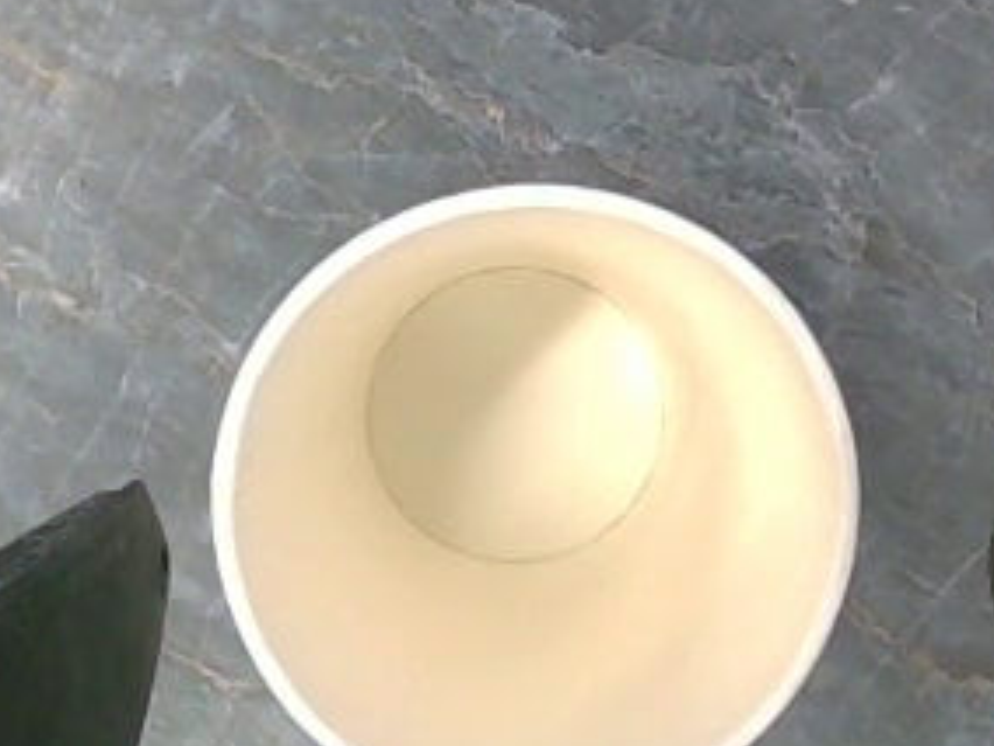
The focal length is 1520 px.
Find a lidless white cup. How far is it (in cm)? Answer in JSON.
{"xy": [530, 488], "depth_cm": 31.2}
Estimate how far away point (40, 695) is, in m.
0.12
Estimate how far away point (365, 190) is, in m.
0.31
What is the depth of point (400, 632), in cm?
24.5
